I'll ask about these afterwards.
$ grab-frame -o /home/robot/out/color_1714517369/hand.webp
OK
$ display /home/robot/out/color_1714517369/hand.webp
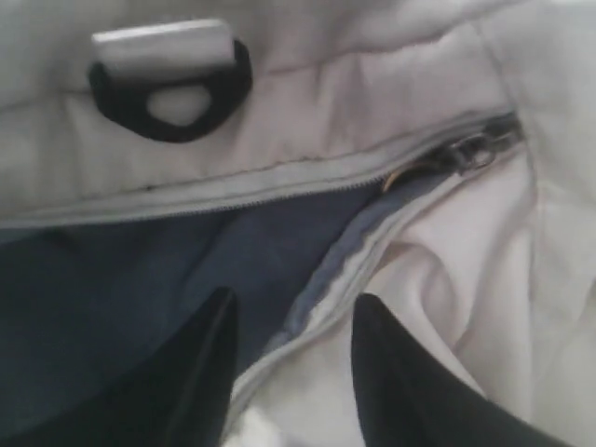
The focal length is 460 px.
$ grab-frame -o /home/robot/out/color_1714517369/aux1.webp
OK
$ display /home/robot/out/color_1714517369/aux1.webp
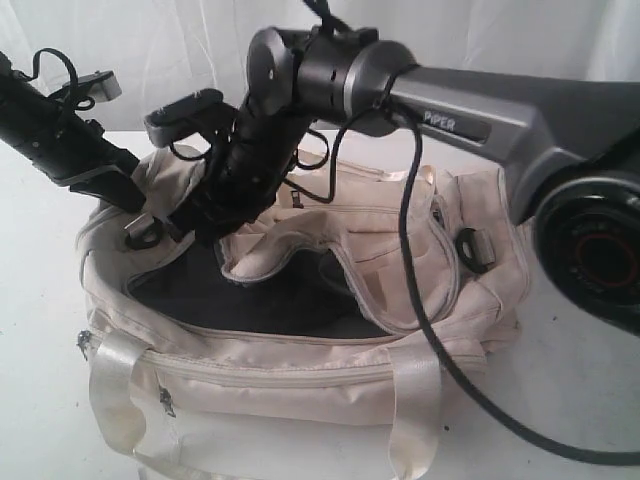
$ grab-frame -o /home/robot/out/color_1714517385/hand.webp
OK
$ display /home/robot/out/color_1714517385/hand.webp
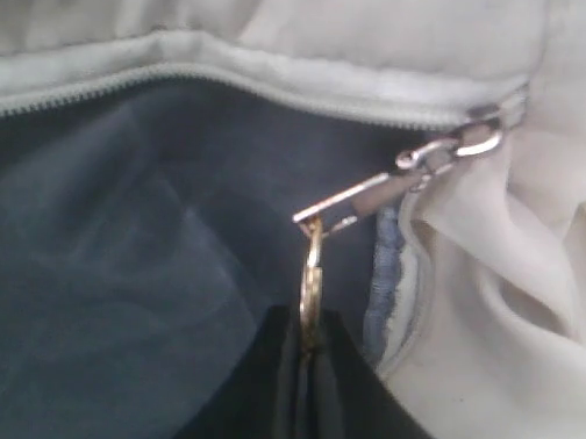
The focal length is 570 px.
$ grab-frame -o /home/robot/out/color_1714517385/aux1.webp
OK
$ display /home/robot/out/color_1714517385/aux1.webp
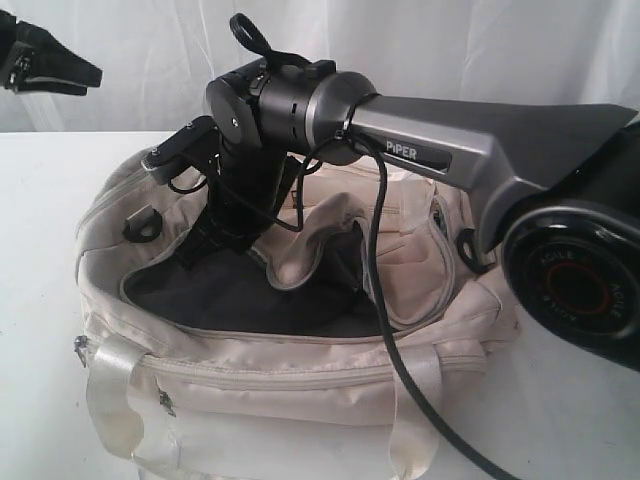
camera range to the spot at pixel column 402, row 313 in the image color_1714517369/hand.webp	6.4 in
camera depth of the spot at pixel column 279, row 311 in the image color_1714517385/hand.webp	4.5 in
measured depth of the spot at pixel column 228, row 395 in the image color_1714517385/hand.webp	3.3 in
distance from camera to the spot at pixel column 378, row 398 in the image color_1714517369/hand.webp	3.6 in
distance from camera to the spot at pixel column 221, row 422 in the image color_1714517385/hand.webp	3.0 in
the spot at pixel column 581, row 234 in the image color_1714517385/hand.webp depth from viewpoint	8.0 in
